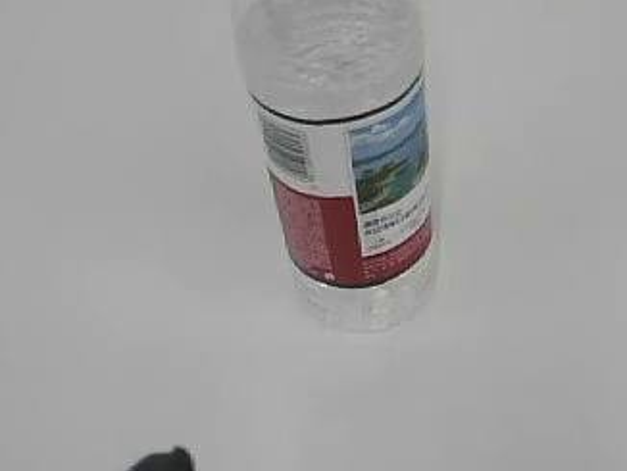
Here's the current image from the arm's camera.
Please determine whether point (x=626, y=22) is closer to the camera than point (x=200, y=404). Yes or no?
no

Looking at this photo, what's the depth of point (x=29, y=298), in centimetres? Digits only.
43.8

Work out how far point (x=404, y=114) is from the camera's viewpoint. [centimetres] Digits only.
32.6

